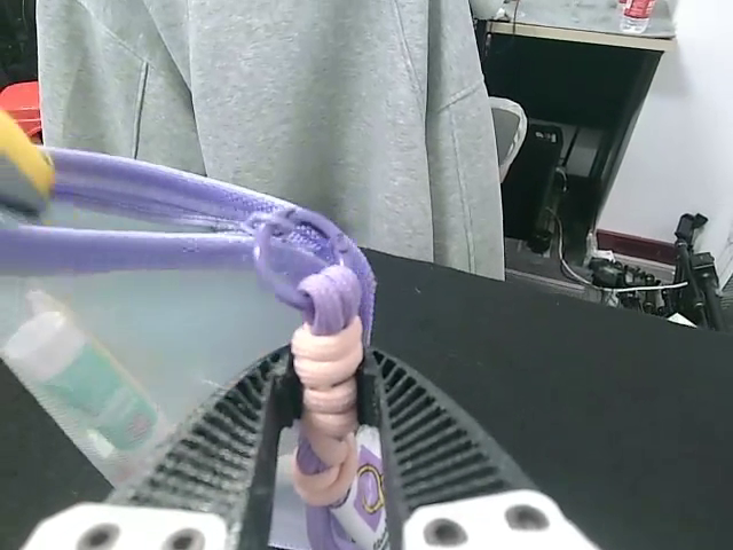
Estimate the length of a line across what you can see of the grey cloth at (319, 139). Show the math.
True size: about 51.7 cm
Opposite edges: (45, 139), (494, 139)
Size in pixels = 494 - 45 = 449 px
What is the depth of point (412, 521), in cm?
7.6
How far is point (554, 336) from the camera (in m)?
0.373
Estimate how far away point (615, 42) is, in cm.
131.6
